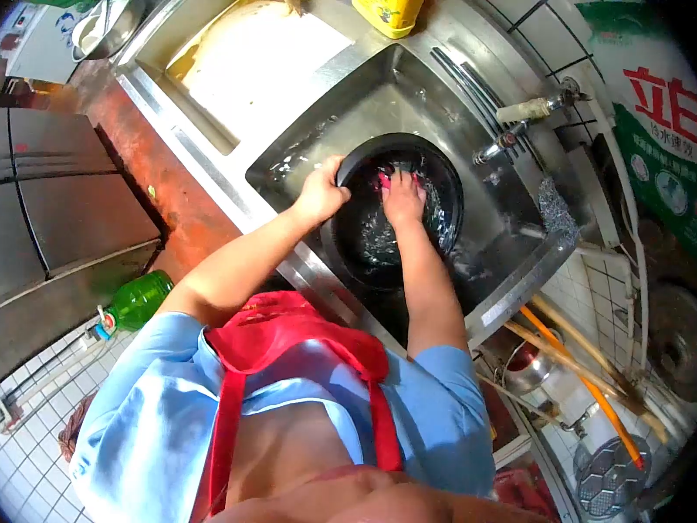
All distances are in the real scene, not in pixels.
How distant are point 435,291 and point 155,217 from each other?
4.759ft

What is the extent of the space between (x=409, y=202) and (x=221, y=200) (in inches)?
14.46

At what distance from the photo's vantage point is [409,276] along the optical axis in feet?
1.44

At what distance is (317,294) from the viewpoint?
489 mm

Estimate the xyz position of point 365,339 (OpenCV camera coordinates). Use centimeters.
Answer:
(2.0, 9.0, 30.1)

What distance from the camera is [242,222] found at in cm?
47.3

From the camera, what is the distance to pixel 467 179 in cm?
55.9

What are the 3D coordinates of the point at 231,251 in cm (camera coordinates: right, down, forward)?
(-14.1, -1.3, 30.2)

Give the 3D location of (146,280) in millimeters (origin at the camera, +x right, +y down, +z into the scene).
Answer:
(-1071, 99, 1123)

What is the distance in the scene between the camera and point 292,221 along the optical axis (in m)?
0.36

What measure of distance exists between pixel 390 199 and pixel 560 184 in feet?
1.24

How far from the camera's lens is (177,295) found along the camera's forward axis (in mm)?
259

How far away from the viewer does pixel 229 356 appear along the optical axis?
21.0cm

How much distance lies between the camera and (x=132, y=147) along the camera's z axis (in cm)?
109.0

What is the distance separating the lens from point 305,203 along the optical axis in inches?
14.60
